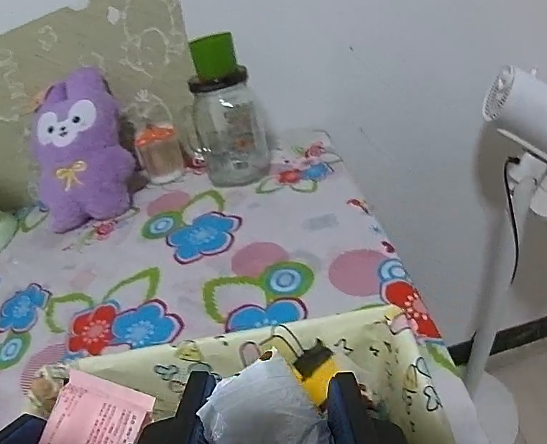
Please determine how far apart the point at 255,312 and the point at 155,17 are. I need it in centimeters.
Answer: The point at 255,312 and the point at 155,17 are 45.0 centimetres apart.
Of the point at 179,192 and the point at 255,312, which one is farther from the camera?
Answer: When the point at 255,312 and the point at 179,192 are compared by camera distance, the farther is the point at 179,192.
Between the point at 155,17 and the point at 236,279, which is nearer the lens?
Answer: For the point at 236,279 versus the point at 155,17, closer to the camera is the point at 236,279.
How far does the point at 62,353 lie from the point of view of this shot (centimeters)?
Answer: The depth of the point at 62,353 is 35.8 centimetres.
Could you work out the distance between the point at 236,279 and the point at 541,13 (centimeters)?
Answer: The point at 236,279 and the point at 541,13 sit about 68.1 centimetres from each other.
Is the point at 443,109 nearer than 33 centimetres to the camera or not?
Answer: nope
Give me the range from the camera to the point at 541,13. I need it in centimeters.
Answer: The scene depth at the point at 541,13 is 60.3 centimetres.
